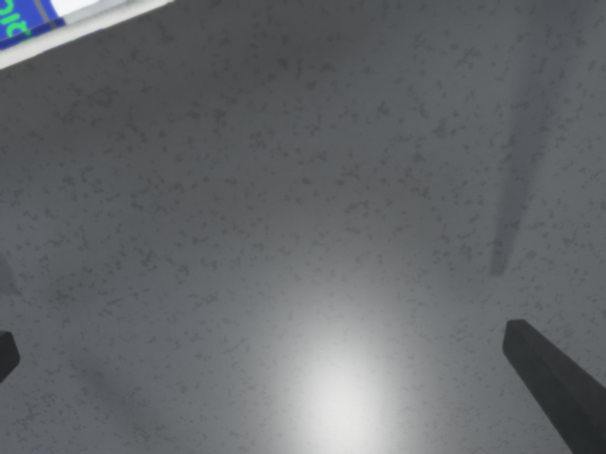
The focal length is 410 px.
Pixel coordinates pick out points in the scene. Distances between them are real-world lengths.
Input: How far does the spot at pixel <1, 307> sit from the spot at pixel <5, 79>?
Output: 1.9 in
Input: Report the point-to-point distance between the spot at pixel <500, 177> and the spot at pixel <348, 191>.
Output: 1.1 in
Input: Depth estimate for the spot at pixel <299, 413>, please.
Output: 4.1 in
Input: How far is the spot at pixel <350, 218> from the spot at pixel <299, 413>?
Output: 2.1 in
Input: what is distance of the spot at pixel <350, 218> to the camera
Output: 3.2 in
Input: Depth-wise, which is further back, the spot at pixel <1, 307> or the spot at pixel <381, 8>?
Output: the spot at pixel <1, 307>
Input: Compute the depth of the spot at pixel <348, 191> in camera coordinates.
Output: 3.1 in
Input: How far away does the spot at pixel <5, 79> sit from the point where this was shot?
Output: 2.8 in
